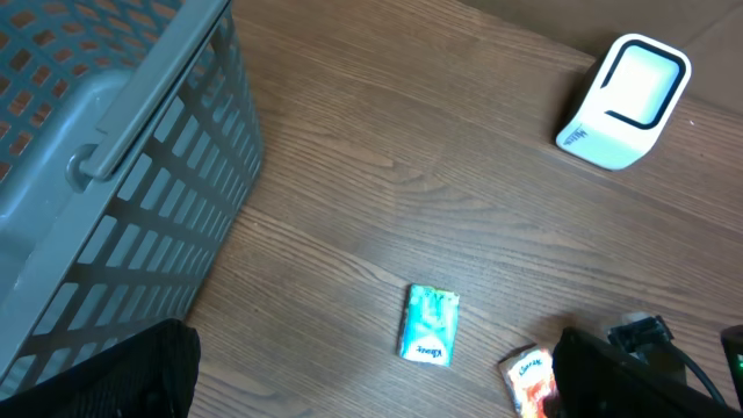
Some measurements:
How far should the jaws open to grab the pale green printed packet (mm)? Return JSON.
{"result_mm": 53}
Which sits in front relative to the camera, the grey slatted basket or the pale green printed packet? Return JSON.
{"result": "grey slatted basket"}
How far off is the grey slatted basket seen at column 132, row 144 from the pale green printed packet seen at column 432, row 312 (mm)? Return JSON.
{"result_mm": 309}
